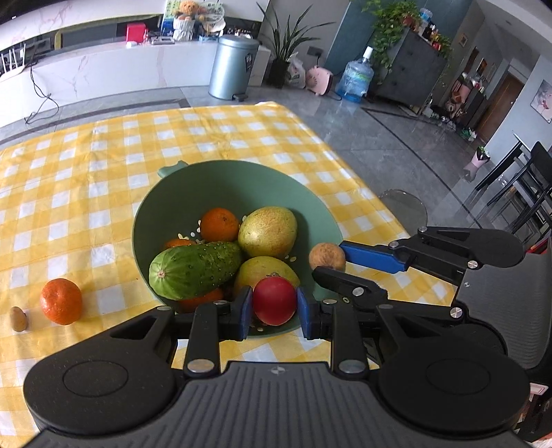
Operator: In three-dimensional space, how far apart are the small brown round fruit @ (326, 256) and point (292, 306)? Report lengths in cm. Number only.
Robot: 5.9
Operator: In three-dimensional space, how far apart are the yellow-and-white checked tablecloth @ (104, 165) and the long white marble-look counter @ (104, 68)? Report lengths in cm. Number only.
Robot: 133.7
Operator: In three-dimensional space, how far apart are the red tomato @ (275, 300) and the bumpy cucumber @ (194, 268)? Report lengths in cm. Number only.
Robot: 5.0
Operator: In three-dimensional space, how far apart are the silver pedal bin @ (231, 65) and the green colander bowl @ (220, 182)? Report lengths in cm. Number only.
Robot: 135.9
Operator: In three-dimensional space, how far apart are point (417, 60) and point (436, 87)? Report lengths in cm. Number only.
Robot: 119.7
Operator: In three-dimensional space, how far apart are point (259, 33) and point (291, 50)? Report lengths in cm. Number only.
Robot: 29.1
